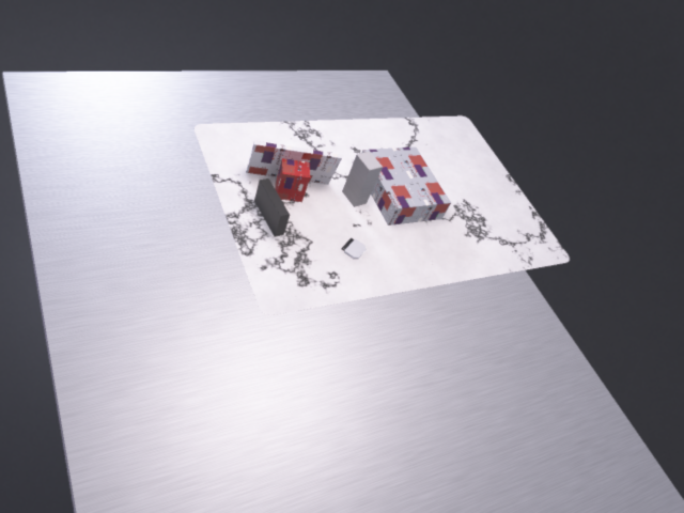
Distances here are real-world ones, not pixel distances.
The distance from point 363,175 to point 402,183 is 9.3 cm.
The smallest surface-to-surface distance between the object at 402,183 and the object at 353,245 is 7.6 cm.
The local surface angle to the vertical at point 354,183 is 0°.
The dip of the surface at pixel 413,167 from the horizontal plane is 0°.
